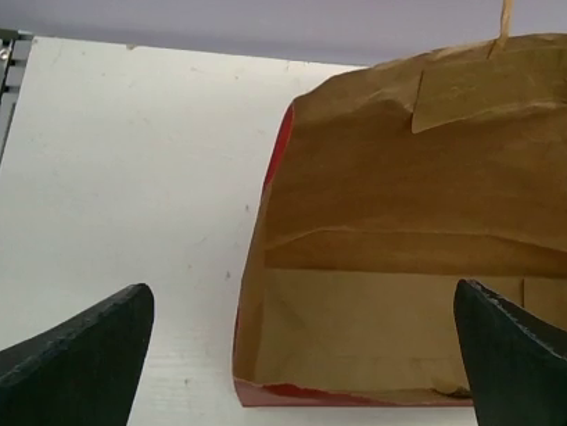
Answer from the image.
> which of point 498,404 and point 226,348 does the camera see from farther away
point 226,348
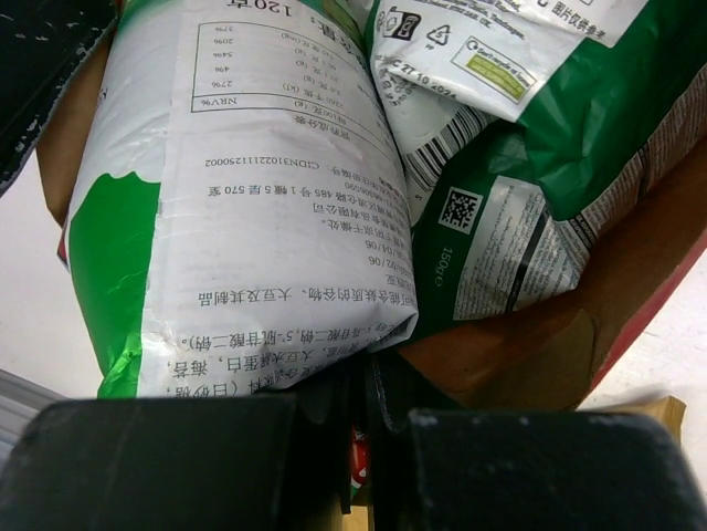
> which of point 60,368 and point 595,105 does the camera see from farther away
point 60,368
